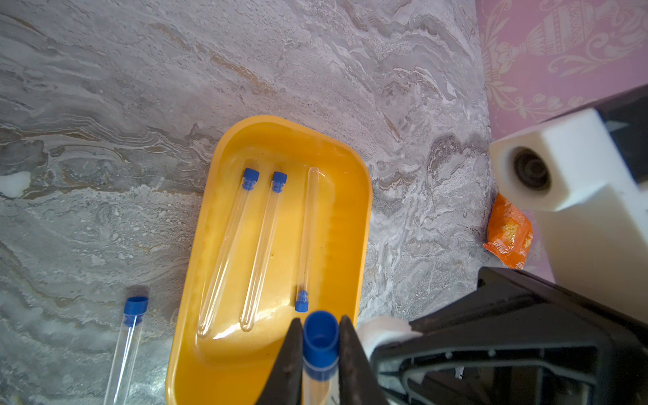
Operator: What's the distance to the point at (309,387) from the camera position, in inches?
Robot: 3.5
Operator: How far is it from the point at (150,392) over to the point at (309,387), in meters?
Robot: 0.211
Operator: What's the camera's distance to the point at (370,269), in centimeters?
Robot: 33.4
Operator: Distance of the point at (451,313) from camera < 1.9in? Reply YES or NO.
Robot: NO
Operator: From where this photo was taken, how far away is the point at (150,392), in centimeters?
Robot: 20.4
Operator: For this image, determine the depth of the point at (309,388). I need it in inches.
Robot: 3.5
